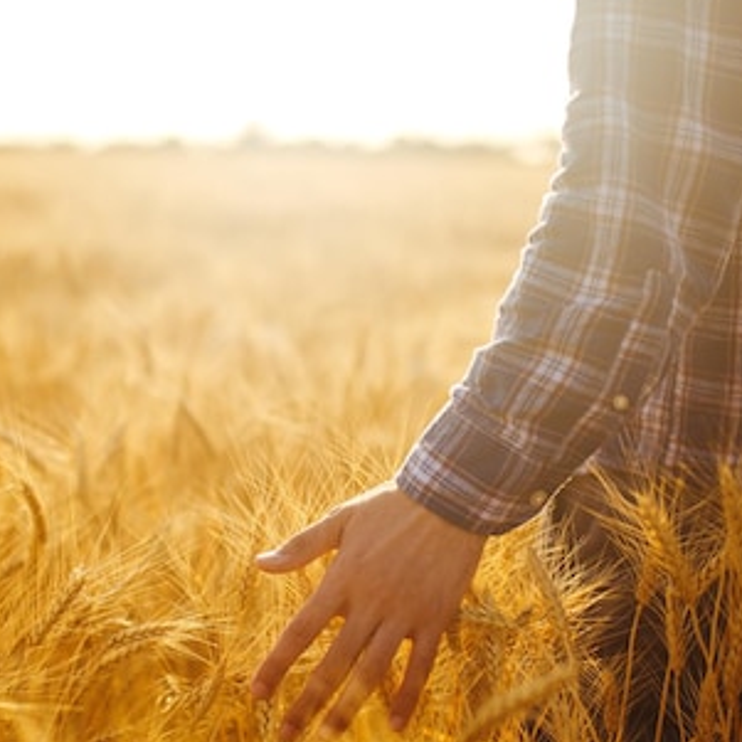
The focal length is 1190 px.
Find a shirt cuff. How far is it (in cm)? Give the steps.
Position in the image: (477, 474)
Endpoints: (410, 452), (548, 499)
Apparent size = sqrt((548 - 410)**2 + (499 - 452)**2) = 146 px
Real size ~ 10.5 cm
Distance from the camera = focal length * real size / apparent size = 1190 * 10.5 / 146 = 85.6 cm
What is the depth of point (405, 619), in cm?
85.3
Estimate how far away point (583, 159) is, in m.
0.864
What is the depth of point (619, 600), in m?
1.062
